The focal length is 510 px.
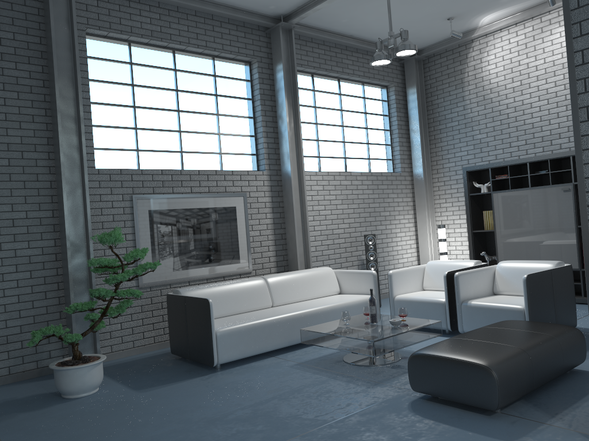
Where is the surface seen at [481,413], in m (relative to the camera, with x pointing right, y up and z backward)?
(1.15, -1.19, -3.14)

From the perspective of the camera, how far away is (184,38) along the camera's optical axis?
608 centimetres

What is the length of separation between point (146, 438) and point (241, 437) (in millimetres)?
604

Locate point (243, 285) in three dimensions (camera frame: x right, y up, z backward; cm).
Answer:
(-55, -71, -551)

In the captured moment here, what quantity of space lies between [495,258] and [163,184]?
477cm

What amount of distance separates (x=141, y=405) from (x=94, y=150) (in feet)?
9.65

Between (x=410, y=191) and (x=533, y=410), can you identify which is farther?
(x=410, y=191)

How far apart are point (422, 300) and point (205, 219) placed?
8.74 ft

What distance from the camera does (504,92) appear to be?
7.57m

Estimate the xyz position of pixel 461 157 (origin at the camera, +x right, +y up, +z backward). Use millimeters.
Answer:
(2678, 1019, -8176)

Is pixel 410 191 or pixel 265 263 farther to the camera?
pixel 410 191

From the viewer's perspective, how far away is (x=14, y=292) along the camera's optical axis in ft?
15.7

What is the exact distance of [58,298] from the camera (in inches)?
198

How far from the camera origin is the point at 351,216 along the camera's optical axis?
25.2 ft

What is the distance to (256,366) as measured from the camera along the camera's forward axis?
4.62 metres

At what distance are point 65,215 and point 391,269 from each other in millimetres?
5092

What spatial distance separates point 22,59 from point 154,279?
257 cm

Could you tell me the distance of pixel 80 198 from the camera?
5.00 meters

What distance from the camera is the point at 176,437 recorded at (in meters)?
3.14

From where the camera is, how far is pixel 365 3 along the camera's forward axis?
21.2 feet

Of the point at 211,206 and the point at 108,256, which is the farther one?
the point at 211,206

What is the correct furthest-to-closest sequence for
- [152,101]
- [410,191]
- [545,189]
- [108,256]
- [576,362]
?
1. [410,191]
2. [545,189]
3. [152,101]
4. [108,256]
5. [576,362]

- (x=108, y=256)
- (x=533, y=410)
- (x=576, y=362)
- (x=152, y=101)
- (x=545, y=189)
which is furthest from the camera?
(x=545, y=189)
